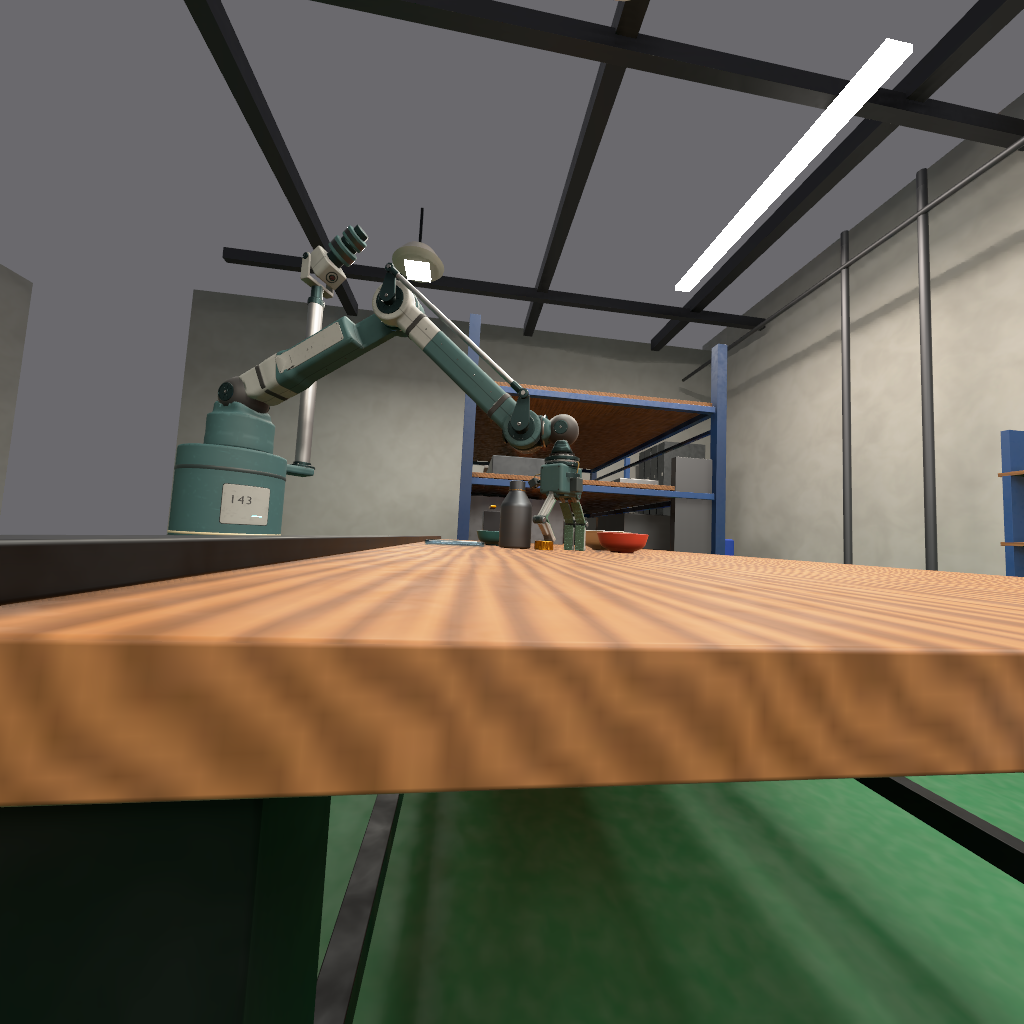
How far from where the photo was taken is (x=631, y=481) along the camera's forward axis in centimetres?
295.7

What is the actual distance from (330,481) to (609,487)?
17.773 ft

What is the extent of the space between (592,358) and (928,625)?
7744mm

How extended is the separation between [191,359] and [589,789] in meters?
8.22

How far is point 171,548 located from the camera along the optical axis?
0.530ft

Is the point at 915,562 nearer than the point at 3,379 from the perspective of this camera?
Yes

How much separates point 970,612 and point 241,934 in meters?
0.31

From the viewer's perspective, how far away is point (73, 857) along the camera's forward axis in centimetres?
9.9

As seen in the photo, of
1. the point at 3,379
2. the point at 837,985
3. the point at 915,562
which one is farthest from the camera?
the point at 3,379

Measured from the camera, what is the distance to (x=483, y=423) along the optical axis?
10.860 ft

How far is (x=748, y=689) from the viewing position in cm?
10.0

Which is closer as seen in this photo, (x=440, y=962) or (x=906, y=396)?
(x=440, y=962)

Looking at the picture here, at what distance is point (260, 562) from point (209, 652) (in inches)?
6.83

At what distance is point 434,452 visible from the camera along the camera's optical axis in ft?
21.99

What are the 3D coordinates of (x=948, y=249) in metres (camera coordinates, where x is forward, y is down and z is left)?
(3.876, -2.654, -4.413)

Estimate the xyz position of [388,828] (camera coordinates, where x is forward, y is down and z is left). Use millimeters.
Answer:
(617, 509, 199)

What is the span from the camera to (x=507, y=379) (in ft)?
3.12

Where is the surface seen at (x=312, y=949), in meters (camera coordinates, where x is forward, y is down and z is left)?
(0.157, 0.179, 0.082)

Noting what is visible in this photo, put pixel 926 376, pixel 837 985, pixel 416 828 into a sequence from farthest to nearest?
pixel 926 376
pixel 416 828
pixel 837 985

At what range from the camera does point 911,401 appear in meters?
4.12

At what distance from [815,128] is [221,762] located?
5063 millimetres

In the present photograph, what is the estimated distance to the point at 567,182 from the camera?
3984mm

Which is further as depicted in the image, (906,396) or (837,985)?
(906,396)
